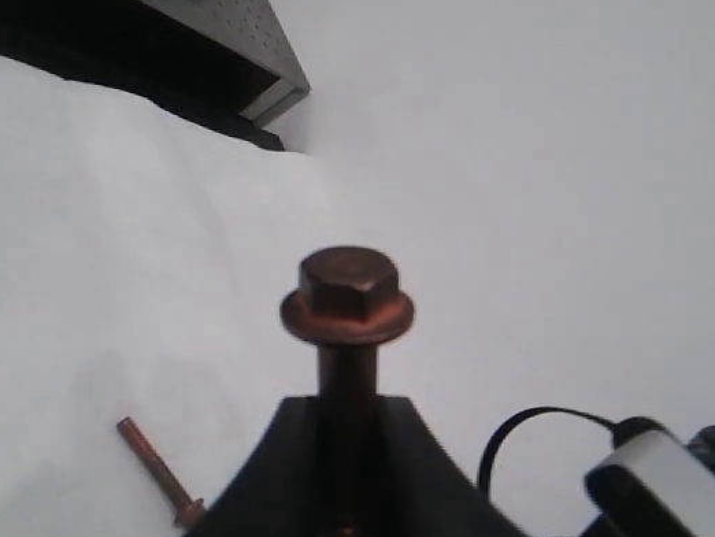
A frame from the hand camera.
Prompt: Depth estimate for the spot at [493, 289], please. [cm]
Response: about 74.0 centimeters

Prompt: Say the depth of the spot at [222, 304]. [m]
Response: about 0.534 meters

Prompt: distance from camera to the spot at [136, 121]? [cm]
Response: about 55.8 centimeters

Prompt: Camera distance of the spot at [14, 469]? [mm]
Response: about 320 millimeters

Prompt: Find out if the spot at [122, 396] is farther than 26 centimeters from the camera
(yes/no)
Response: yes

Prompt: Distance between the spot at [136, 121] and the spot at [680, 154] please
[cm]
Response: about 50.5 centimeters

